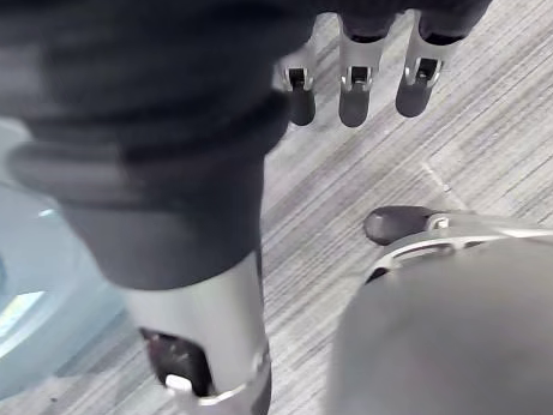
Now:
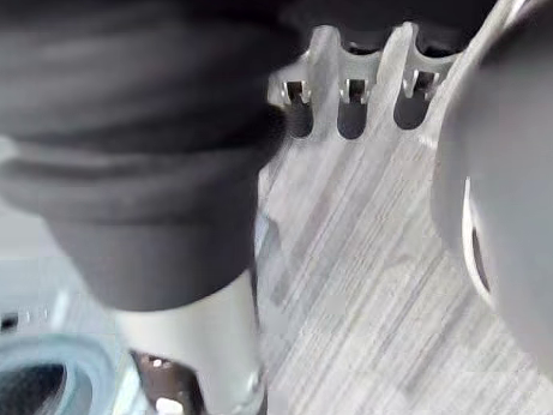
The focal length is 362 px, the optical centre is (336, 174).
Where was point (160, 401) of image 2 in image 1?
on the gripper
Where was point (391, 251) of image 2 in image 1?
[357, 260]
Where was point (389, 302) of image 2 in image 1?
[336, 310]
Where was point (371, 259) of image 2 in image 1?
[333, 261]
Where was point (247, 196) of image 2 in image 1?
on the gripper
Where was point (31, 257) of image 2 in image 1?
out of view
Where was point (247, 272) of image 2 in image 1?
on the gripper
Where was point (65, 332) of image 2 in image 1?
out of view
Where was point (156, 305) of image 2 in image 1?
on the gripper
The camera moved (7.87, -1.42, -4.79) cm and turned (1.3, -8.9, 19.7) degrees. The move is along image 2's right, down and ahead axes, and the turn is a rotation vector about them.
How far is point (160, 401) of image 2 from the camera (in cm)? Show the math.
Same point in image 1: it moves with the camera, so can't triangulate
Depth ≈ 6.8 cm
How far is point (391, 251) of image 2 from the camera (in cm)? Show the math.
Same point in image 1: (357, 260)
Lens distortion: small
With the camera's turn undone = (357, 260) rotated by (-1.3, 8.9, -19.7) degrees = (444, 249)
Disparity in x = 444 - 391 = 53 px
Pixels from centre = 444 - 336 = 108 px
Depth = (focal length · move right - pixels from centre · move ahead) / disparity = (362 · 7.87 - 108 · (-4.79)) / 53 = (2848.94 - (-517.32)) / 53 = 3366.26 / 53 = 63.5 cm
